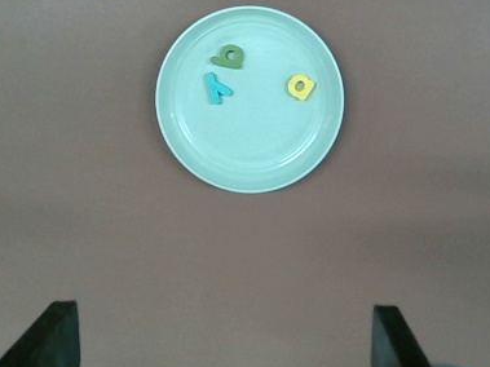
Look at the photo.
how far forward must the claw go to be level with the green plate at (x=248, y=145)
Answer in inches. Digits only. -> 16
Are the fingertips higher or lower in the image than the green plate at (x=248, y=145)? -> lower
